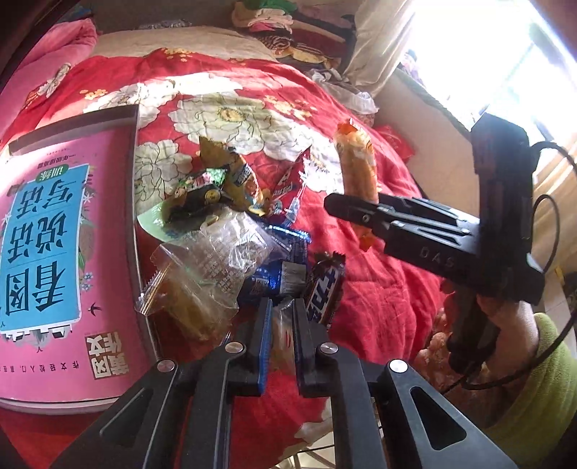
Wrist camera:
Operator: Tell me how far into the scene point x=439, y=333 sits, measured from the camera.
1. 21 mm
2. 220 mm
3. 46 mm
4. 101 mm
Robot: 2
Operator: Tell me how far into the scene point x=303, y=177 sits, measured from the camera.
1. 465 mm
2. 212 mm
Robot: 2
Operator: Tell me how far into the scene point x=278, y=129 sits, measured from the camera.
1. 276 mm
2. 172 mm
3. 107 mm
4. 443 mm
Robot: 1
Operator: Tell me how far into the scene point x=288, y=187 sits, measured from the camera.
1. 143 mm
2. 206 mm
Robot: 2
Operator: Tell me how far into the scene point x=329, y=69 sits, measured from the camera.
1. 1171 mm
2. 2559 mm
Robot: 1
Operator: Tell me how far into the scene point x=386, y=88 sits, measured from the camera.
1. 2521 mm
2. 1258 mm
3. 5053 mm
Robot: 2
